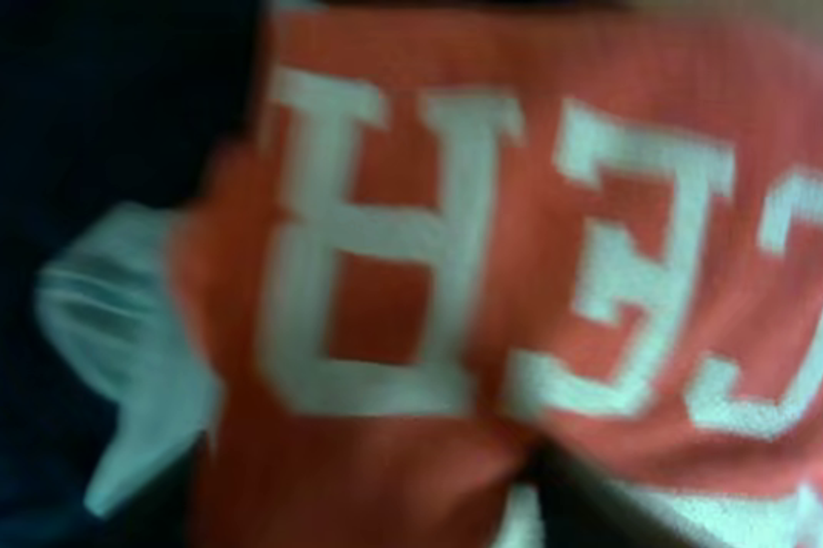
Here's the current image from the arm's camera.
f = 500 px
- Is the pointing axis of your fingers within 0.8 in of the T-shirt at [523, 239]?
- no
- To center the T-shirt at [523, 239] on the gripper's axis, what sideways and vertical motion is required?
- right: 3.0 cm / up: 3.4 cm
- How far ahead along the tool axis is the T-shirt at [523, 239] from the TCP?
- 2.4 cm
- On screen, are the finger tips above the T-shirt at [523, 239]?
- no
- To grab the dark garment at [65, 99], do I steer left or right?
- left
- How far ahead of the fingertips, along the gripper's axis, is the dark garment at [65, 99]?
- 7.6 cm
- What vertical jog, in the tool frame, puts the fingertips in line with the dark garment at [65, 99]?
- up: 5.6 cm
